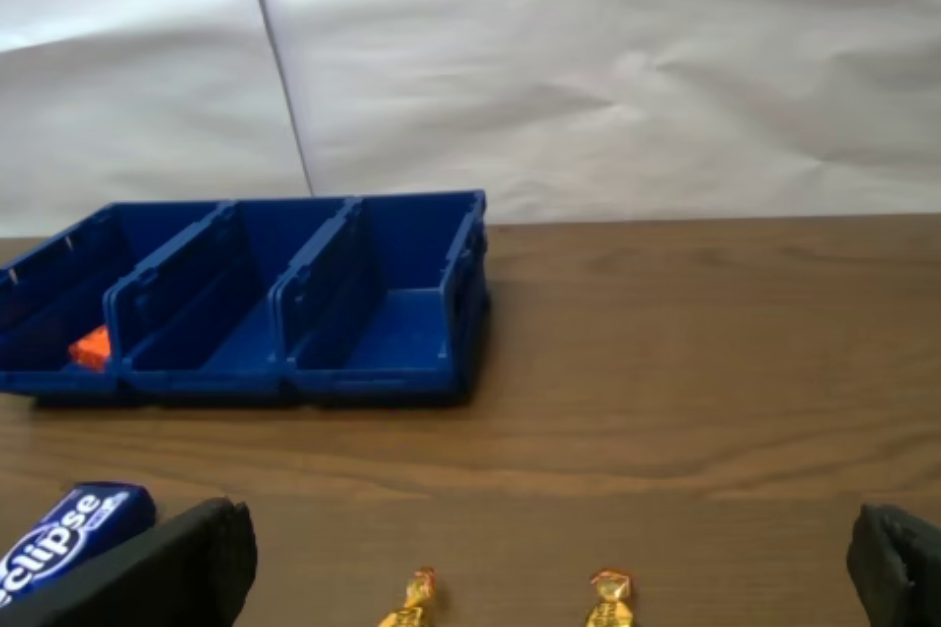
Input: Check whether the gum pack at (42, 551) sits less than 20 cm away from the jaw tips.
Output: Nope
Input: Check whether the tray at (386, 350) sits less than 20 cm away from the jaw tips.
Output: Nope
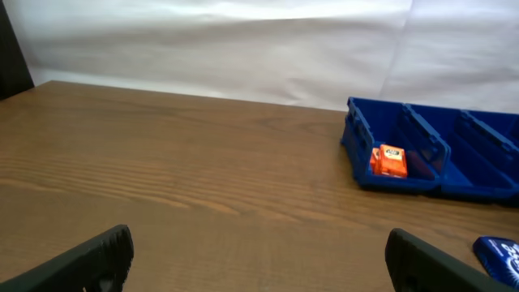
Input: Check whether the tray at (361, 150) sits less than 16 cm away from the jaw tips.
Output: Nope
